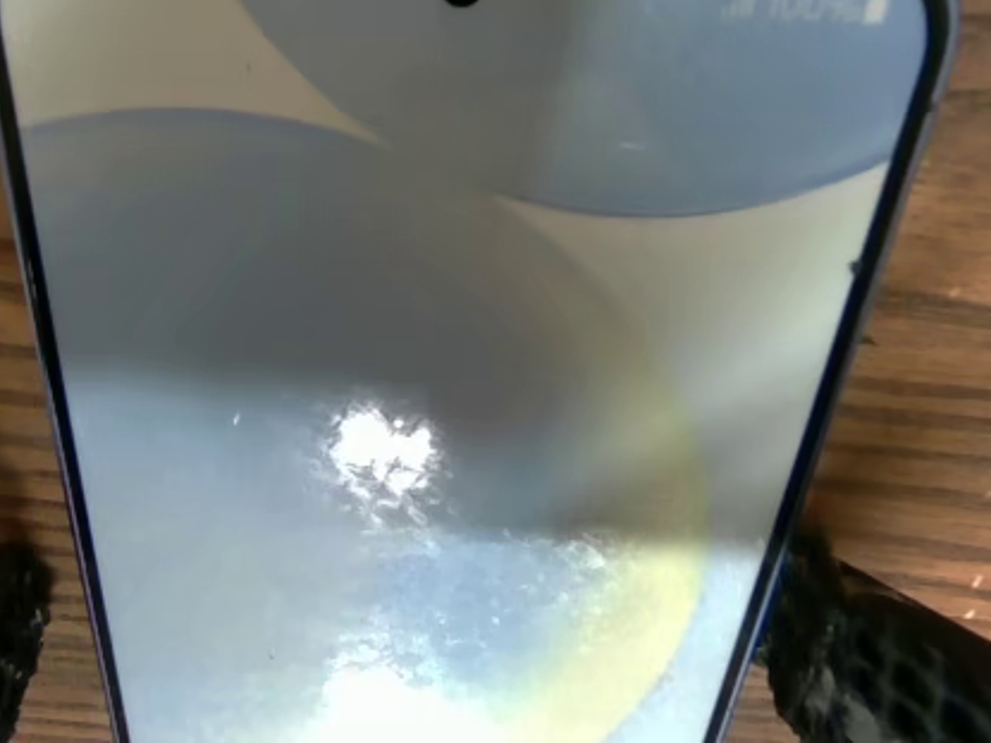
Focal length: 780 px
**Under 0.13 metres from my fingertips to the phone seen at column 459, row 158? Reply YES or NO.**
YES

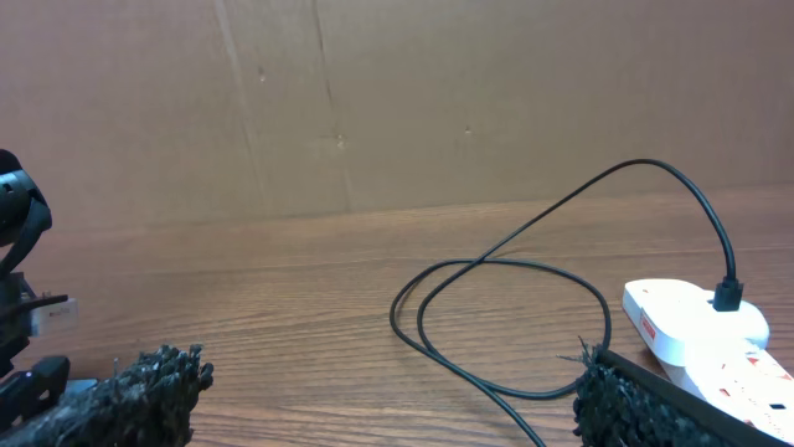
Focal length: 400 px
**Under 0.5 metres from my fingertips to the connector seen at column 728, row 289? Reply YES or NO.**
YES

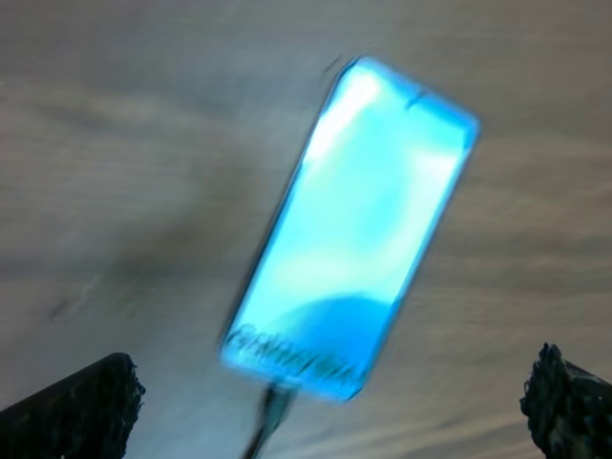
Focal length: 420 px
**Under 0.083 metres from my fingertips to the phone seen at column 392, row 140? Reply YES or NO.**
NO

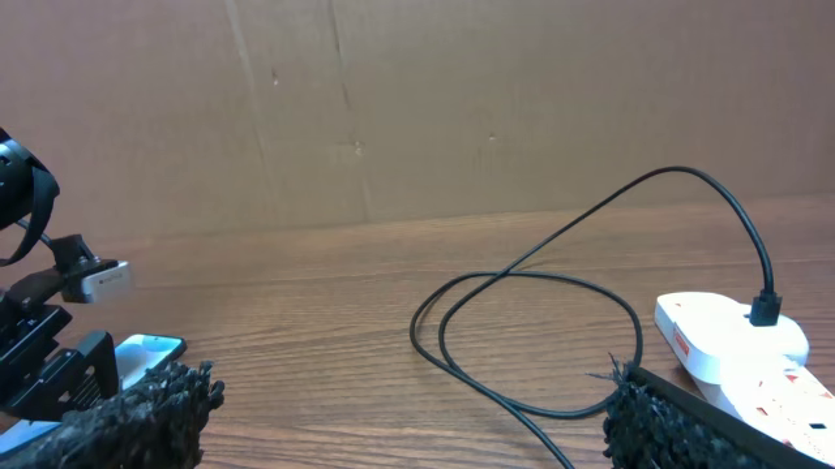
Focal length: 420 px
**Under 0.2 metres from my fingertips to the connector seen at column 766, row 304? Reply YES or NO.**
NO

